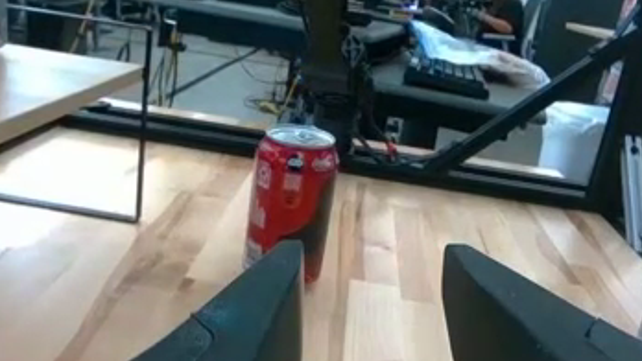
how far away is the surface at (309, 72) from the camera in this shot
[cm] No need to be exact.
That's 71 cm.
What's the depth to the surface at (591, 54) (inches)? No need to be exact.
The depth is 29 in.
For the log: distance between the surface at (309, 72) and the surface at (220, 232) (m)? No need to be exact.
My estimate is 0.24 m.
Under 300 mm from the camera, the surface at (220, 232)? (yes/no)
No
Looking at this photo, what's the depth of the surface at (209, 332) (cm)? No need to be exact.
7 cm, roughly.
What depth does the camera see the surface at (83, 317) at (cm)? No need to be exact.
41 cm, roughly.
